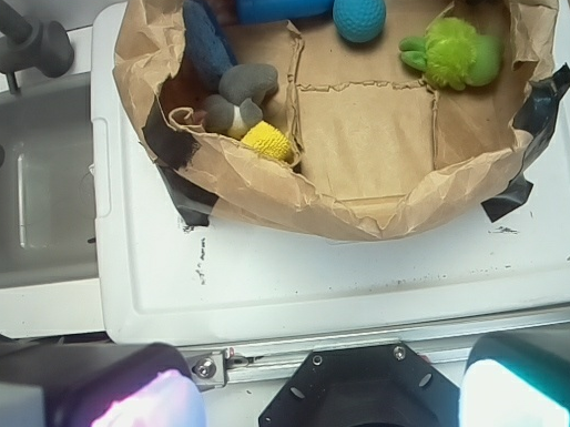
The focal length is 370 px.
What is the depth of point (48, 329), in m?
0.291
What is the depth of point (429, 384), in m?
0.256
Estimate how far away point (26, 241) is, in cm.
34.3
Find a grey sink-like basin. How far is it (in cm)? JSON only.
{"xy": [34, 210], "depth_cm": 34.6}
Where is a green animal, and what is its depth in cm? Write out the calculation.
Pixel: (454, 54)
Edge pixels: (416, 36), (495, 77)
Apparent span = √((495 - 416)² + (77 - 36)²) = 89 px
Physical span ≈ 6.5 cm
Depth = focal length · physical span / apparent span = 370 · 6.5 / 89 = 27.0 cm
